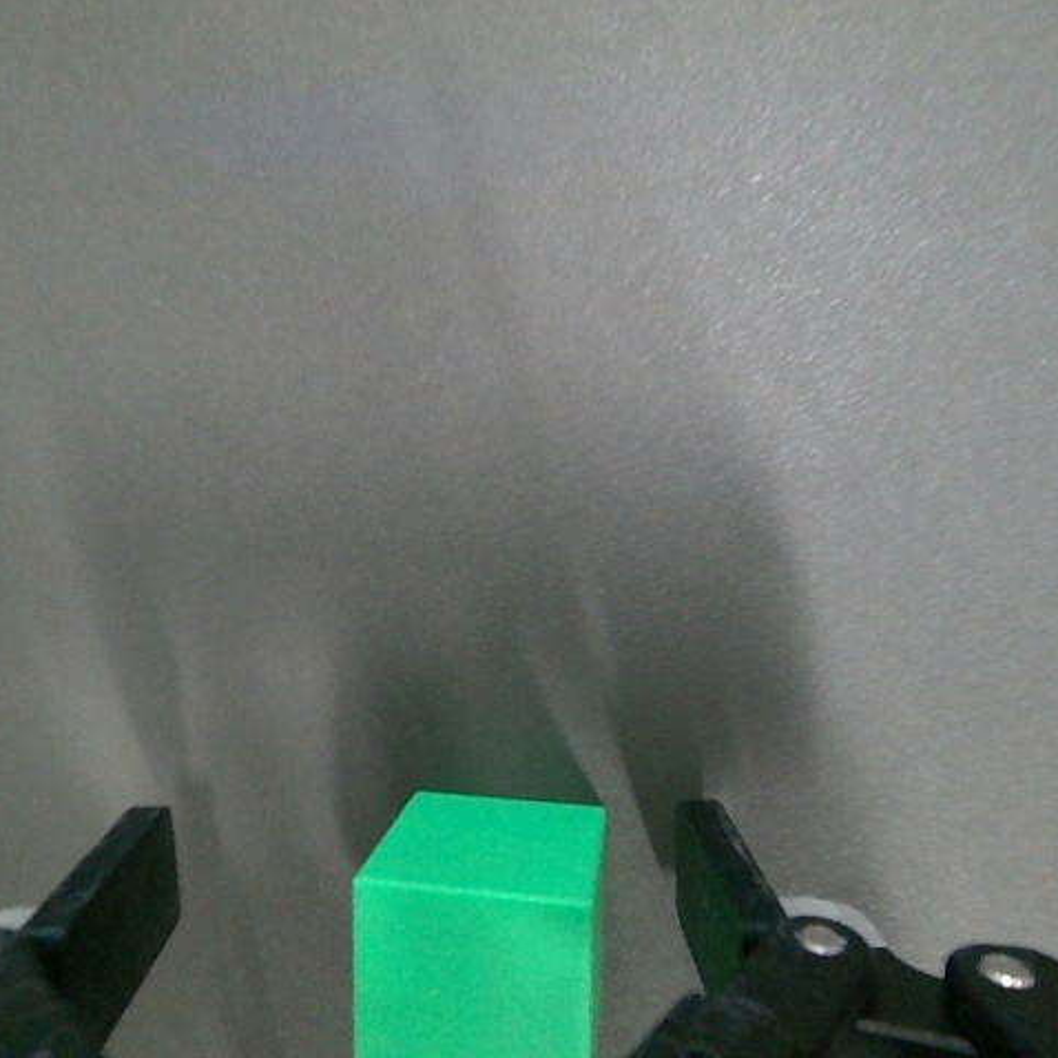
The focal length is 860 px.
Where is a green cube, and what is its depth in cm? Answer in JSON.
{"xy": [479, 893], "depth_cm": 12.0}
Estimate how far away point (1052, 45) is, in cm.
12.4
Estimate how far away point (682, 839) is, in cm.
14.2
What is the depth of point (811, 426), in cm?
13.5
